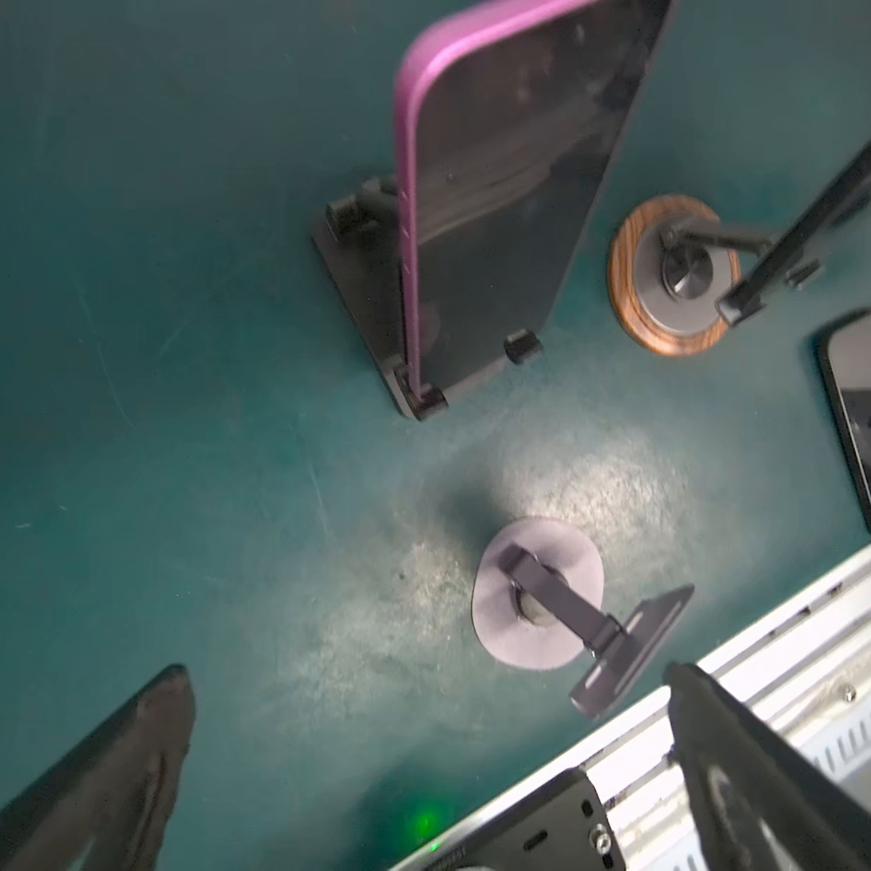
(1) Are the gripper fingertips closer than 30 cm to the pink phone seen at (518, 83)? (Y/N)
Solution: Y.
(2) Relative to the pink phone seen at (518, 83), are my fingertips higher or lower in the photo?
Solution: Lower.
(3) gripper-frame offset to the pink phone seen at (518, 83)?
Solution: Right by 2.1 cm, up by 10.1 cm, forward by 6.5 cm.
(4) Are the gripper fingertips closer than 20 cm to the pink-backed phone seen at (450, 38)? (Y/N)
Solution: Y.
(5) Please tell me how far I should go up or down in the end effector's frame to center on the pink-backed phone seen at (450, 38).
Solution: Up by 10.7 cm.
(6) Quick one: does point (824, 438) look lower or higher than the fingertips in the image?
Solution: Higher.
